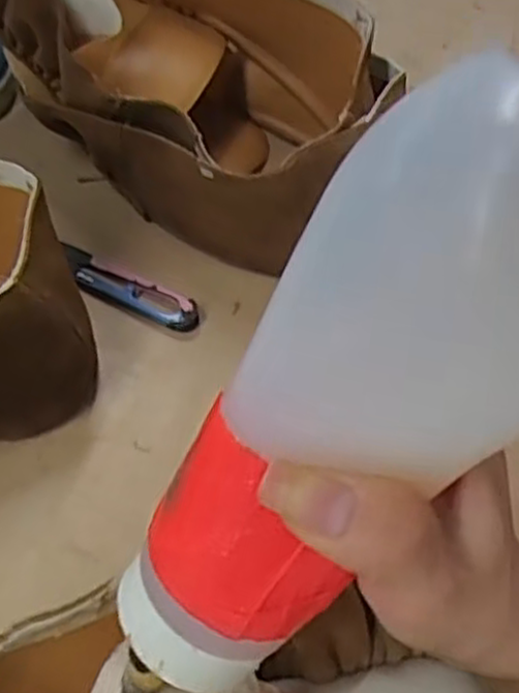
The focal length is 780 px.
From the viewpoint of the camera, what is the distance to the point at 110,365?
0.38 metres

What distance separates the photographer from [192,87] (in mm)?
416

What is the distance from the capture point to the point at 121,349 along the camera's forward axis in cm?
39.1

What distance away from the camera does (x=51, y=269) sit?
1.065 feet

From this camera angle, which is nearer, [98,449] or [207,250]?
[98,449]

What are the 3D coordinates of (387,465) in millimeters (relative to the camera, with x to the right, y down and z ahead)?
(29, 27, 184)

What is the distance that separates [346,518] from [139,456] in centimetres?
19.8

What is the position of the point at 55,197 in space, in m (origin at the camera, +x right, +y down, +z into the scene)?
(-0.119, -0.087, 0.445)

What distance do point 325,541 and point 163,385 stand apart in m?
0.21

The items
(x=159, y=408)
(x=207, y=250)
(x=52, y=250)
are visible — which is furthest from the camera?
(x=207, y=250)

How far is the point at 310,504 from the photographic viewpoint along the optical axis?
177 mm

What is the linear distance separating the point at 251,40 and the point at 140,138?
0.12 m

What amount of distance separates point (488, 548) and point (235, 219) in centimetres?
22.2

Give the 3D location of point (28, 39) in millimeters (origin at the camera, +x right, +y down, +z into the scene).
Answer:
(-117, -155, 381)

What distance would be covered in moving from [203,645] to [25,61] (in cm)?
31.7

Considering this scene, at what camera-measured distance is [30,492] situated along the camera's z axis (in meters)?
0.35

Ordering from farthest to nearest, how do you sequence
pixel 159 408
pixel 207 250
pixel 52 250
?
1. pixel 207 250
2. pixel 159 408
3. pixel 52 250

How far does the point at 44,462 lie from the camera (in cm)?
35.6

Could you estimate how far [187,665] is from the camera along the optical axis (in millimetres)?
209

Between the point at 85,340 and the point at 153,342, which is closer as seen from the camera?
the point at 85,340

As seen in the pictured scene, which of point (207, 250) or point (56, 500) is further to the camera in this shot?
point (207, 250)

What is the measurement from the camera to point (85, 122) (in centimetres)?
38.0

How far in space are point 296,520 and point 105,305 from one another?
24.7cm
